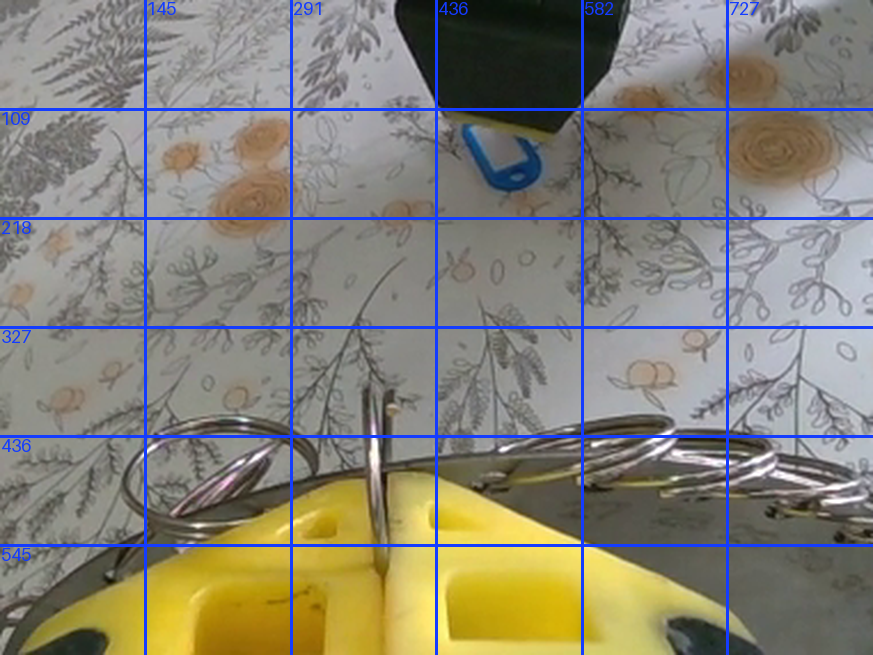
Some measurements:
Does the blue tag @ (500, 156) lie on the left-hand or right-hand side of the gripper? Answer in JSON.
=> {"value": "right"}
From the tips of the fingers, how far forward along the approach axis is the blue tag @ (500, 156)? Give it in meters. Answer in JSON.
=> {"value_m": 0.253}
